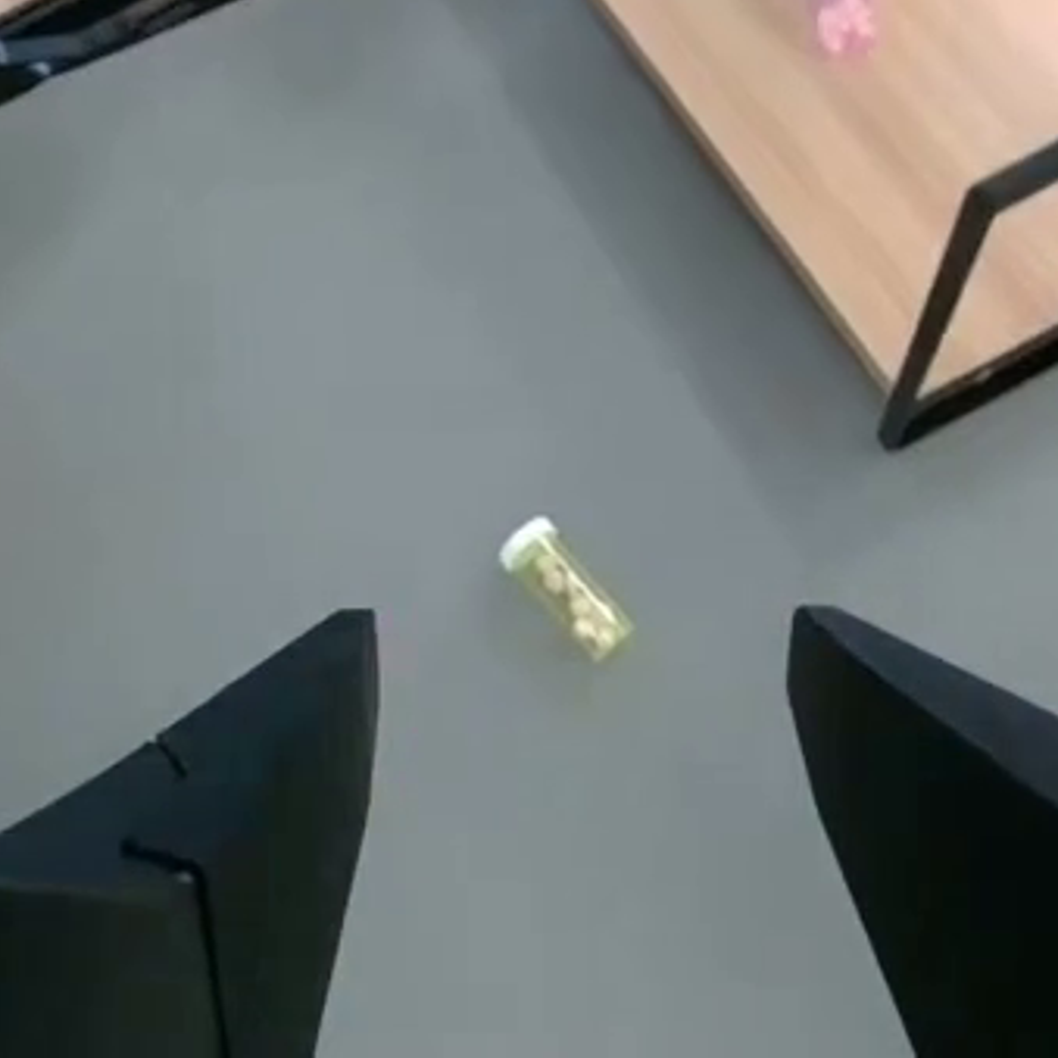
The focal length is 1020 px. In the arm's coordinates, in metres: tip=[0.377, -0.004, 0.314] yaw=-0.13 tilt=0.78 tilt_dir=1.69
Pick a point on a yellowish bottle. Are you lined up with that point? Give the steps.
Yellowish bottle: at (566, 594)
Going straight down, the gripper lands at: (733, 845)
Error right in the picture ≈ -0.062 m
Error up in the picture ≈ 0.101 m
Picture right, in the arm's axes = (cos(yaw), sin(yaw)) = (cos(-0.13), sin(-0.13)) = (0.992, -0.130)
Picture up, in the arm's axes = (-sin(yaw), cos(yaw)) = (0.130, 0.992)
Move = error right × picture right + error up × picture up = -0.062 × (0.992, -0.130) + 0.101 × (0.130, 0.992) = (-0.048, 0.108) m
Goal = tip + move = (0.377, -0.004) + (-0.048, 0.108) = (0.329, 0.104) m
Distance to move = √((-0.048)² + 0.108²) = 0.118 m
Lined up (within 0.02 m)? 0.118 ≥ 0.02, so no
